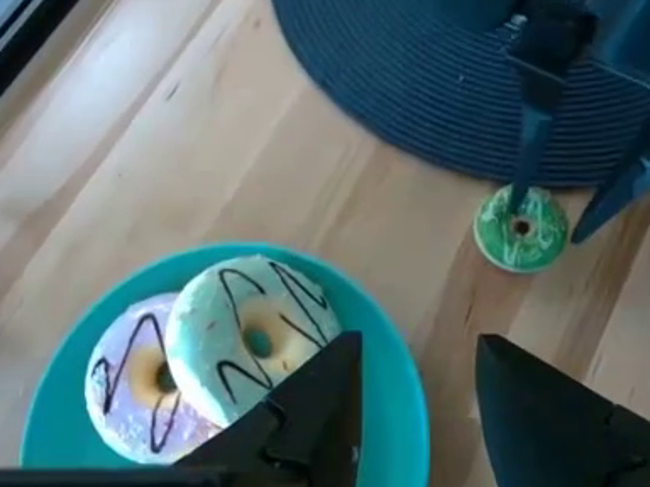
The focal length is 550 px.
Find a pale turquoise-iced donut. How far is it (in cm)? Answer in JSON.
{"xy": [253, 322], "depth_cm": 25.6}
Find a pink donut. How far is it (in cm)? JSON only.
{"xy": [151, 428], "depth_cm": 25.5}
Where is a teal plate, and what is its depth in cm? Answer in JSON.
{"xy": [61, 445], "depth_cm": 26.9}
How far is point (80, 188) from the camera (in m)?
0.34
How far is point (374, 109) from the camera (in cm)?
33.5
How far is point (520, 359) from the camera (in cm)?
9.2
